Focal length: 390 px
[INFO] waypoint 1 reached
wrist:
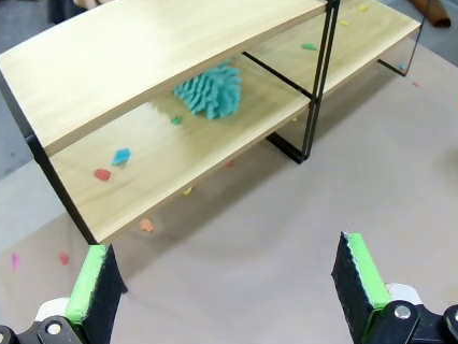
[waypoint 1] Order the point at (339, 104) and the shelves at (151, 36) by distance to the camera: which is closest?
The shelves at (151, 36).
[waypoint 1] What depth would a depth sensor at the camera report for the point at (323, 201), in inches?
~27.1 in.
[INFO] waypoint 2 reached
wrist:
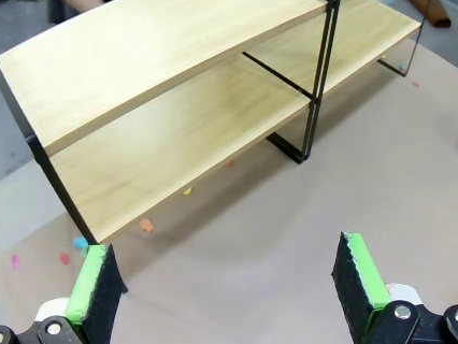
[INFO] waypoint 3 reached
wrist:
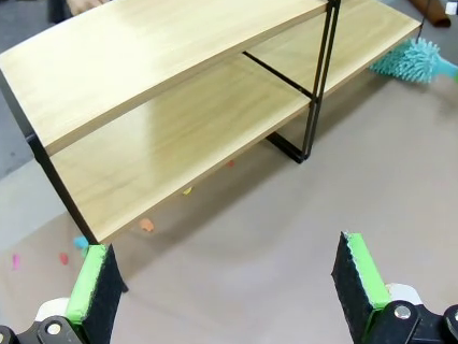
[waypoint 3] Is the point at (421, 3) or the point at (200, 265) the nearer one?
The point at (200, 265).
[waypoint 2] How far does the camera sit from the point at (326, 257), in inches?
~24.5 in.
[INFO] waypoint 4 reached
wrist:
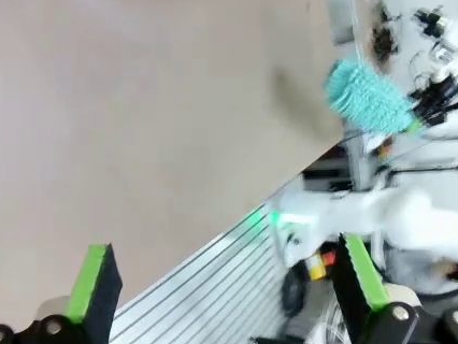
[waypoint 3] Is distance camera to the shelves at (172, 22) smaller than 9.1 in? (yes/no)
No.
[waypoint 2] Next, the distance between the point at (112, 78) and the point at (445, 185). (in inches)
~25.9 in.
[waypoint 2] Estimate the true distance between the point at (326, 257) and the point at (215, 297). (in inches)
~7.6 in.
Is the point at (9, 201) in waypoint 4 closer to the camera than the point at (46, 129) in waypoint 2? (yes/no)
Yes.
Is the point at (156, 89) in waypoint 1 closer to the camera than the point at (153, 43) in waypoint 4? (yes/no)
Yes.
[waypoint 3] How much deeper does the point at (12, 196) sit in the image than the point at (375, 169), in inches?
~34.4 in.
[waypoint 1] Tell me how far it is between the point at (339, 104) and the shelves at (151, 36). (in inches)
~21.3 in.
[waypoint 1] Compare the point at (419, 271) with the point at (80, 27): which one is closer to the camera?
The point at (80, 27).
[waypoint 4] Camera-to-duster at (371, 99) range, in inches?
~27.3 in.
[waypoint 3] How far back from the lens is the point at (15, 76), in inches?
~14.9 in.
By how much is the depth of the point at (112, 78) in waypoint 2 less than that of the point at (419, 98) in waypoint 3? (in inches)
19.0 in.
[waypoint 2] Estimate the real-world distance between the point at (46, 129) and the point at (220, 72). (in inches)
~15.4 in.
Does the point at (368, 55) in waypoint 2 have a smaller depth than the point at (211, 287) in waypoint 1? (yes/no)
No.
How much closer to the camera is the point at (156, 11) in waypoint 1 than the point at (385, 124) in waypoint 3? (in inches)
14.0 in.
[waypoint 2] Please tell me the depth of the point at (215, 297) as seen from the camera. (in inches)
~23.0 in.
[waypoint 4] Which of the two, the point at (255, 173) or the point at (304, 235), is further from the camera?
The point at (304, 235).
